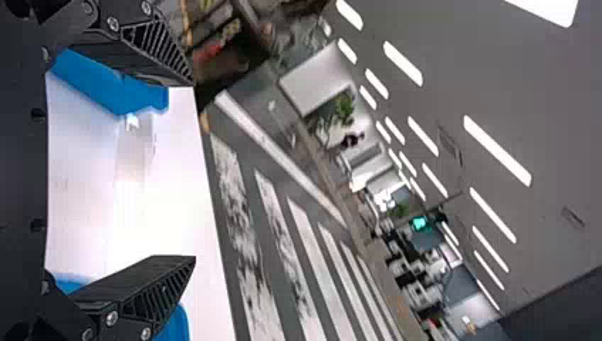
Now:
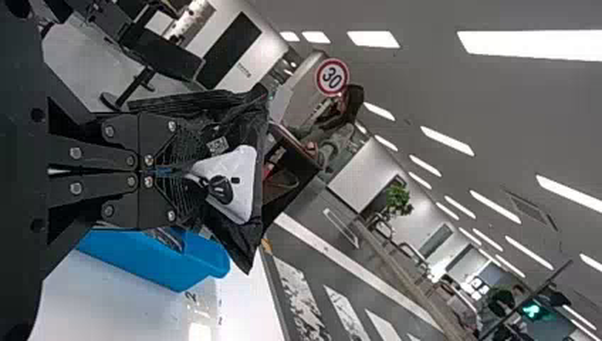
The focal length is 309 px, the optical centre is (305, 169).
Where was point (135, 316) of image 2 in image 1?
[78, 120]
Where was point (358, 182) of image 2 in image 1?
[310, 85]
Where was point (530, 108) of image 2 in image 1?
[483, 52]
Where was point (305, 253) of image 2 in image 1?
[242, 139]
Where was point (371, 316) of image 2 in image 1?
[290, 204]
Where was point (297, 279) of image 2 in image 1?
[230, 157]
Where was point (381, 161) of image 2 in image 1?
[337, 69]
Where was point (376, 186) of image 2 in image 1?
[326, 93]
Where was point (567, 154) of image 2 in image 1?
[495, 103]
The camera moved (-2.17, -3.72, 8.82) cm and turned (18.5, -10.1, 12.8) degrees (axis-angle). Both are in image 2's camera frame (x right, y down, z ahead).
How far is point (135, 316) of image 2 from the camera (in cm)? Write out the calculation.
Match in image 1: (78, 120)
Lens distortion: small
Without the rotation = (78, 120) rotated by (-18.5, 10.1, -12.8) degrees = (154, 262)
Disparity in y = 262 - 316 = -54 px
Pixels from centre = 262 - 169 = 93 px
Depth = (focal length × move down - pixels from centre × move ahead) / disparity = (309 × (-3.72) - 93 × 8.82) / (-54) = (-1149.48 - 820.26) / (-54) = -1969.74 / (-54) = 36.5 cm
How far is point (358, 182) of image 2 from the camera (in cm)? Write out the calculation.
Match in image 1: (310, 85)
Lens distortion: small
Without the rotation = (310, 85) rotated by (-18.5, 10.1, -12.8) degrees = (357, 181)
Disparity in x = 357 - 358 = -1 px, too small to triangulate
Depth by eye ≈ 666.5 cm
